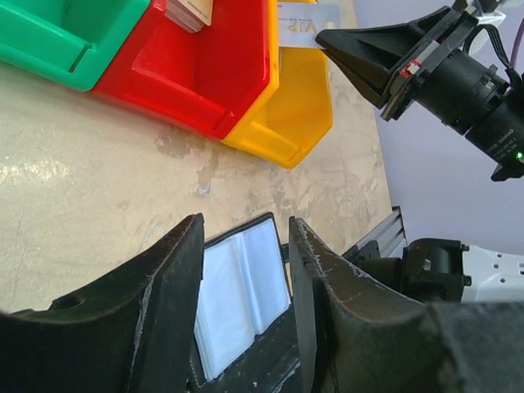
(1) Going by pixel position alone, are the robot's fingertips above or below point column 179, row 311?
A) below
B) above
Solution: B
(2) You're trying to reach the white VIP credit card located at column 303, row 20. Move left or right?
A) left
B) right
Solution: B
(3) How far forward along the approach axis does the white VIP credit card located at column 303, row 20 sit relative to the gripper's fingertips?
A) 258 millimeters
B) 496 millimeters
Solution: A
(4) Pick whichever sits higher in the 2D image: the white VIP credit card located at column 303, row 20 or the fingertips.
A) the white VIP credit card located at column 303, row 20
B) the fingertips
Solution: A
